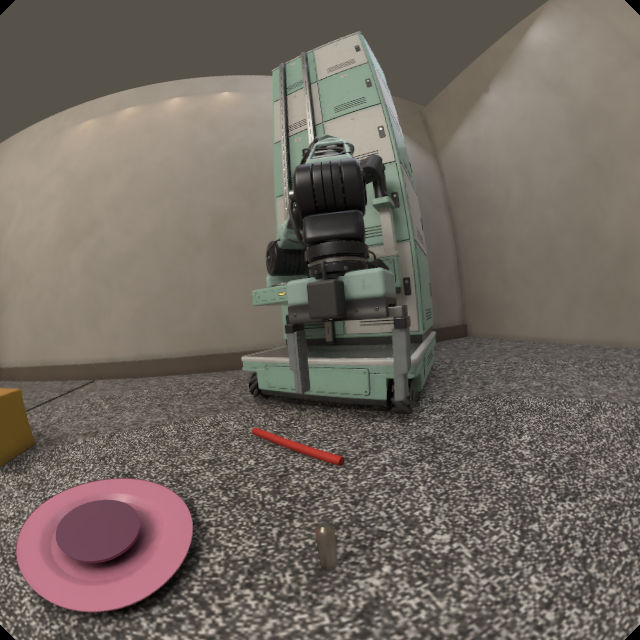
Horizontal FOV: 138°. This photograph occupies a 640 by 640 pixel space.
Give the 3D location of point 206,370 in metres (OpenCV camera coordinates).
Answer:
(-0.650, 0.289, 1.414)

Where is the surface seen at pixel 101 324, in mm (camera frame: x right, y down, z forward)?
(-1357, 28, 1267)

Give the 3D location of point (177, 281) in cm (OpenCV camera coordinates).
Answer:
(-84.2, -22.8, 141.1)

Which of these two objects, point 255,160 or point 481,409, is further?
point 255,160

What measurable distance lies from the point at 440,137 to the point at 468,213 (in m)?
0.797

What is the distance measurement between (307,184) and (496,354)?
4.399 ft

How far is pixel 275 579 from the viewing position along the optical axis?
19.1 cm

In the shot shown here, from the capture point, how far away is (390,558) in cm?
21.1

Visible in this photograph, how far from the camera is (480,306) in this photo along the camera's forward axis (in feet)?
5.814

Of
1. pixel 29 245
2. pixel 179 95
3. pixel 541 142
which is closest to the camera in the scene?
pixel 541 142

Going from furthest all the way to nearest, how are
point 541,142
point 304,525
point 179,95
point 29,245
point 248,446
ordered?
point 179,95, point 29,245, point 541,142, point 248,446, point 304,525

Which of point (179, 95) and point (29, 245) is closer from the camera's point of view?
point (29, 245)

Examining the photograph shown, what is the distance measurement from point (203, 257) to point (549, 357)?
1.917m

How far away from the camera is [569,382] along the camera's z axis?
578mm

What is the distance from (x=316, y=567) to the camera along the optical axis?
210 mm

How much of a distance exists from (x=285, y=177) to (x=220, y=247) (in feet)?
2.240

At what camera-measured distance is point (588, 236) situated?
857mm

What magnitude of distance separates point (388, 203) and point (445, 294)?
1412 millimetres

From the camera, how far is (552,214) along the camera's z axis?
105.9cm

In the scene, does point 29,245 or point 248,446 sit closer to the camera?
point 248,446

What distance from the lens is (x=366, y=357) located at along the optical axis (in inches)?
26.73

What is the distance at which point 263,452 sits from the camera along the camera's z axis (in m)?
0.512

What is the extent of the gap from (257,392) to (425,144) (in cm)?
240.7
